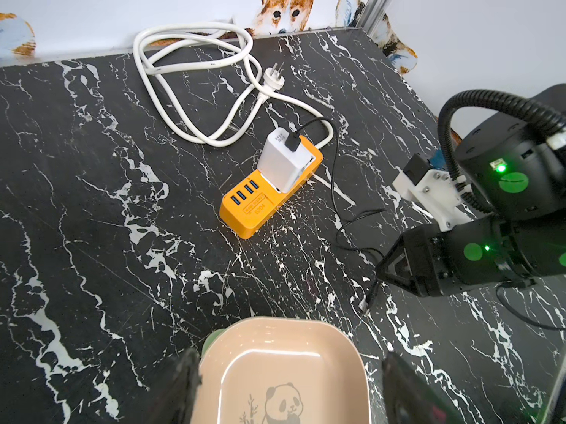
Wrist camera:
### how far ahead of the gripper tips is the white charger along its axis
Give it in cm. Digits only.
21.7

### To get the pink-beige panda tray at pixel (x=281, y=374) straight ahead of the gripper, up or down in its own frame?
down

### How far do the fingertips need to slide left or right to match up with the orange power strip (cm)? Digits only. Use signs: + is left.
+3.4

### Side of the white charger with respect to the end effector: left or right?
left

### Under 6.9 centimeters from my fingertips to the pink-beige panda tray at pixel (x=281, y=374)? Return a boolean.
False

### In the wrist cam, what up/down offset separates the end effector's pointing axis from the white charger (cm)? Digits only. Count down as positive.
-1.2

